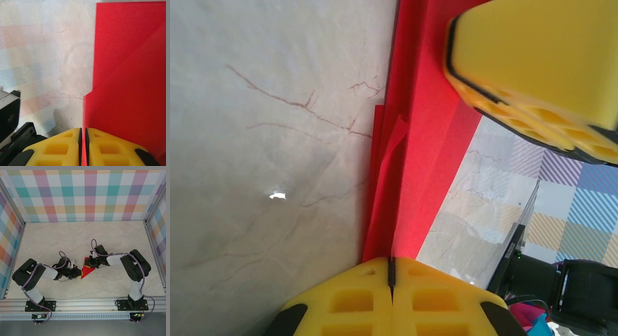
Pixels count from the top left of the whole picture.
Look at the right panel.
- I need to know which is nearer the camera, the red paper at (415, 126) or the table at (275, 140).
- The table
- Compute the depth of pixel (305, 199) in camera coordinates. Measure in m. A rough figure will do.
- 0.06 metres
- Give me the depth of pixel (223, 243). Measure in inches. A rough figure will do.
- 2 inches
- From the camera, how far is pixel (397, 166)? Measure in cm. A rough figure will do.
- 8 centimetres
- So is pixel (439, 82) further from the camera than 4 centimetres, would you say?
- Yes
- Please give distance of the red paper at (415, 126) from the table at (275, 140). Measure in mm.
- 45 millimetres
